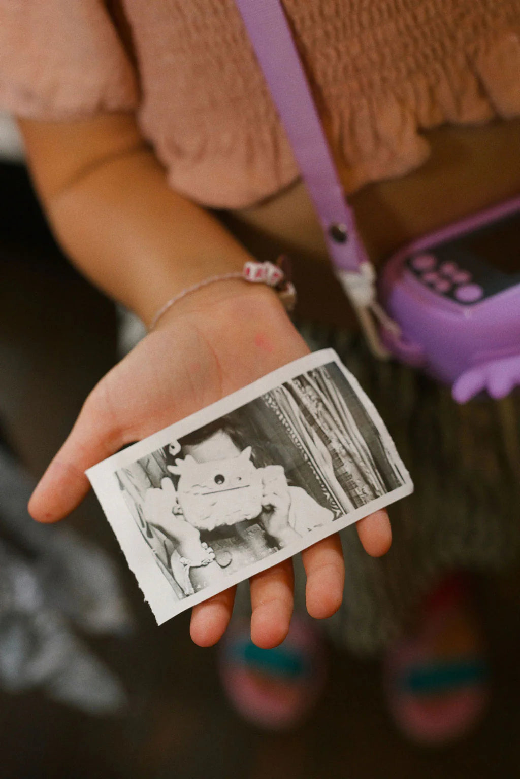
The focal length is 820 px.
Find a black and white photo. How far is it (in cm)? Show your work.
Pixel: (249, 481)
Edge pixels: (122, 546), (377, 415)
Size in pixels = √((377 − 122)² + (546 − 415)²) = 287 px
Physical size ≈ 8.6 cm
Depth = focal length × physical size ÷ size in pixels = 820 × 8.6 ÷ 287 = 24.6 cm
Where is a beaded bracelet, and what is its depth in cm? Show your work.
Pixel: (246, 275)
Edge pixels: (157, 311), (285, 275)
Size in pixels = √((285 − 157)² + (311 − 275)²) = 133 px
Physical size ≈ 4.5 cm
Depth = focal length × physical size ÷ size in pixels = 820 × 4.5 ÷ 133 = 27.7 cm
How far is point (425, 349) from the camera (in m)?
0.28
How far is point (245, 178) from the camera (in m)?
0.27
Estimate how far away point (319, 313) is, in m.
0.32
